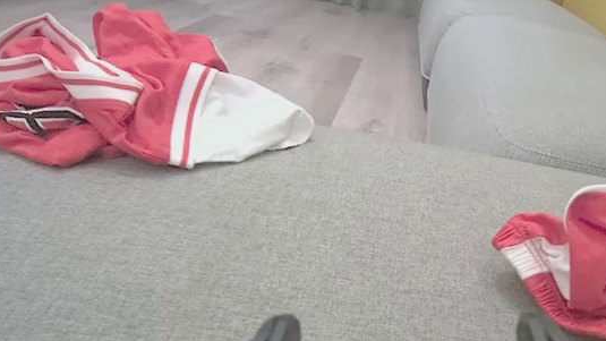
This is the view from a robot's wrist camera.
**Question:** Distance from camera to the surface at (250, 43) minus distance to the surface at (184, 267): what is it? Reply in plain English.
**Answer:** The surface at (250, 43) is more remote from the camera than the surface at (184, 267) by 215.1 cm.

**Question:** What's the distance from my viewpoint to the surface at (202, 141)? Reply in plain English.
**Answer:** The camera is separated from the surface at (202, 141) by 39.6 cm.

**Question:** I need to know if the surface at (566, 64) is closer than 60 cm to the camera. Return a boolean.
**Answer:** false

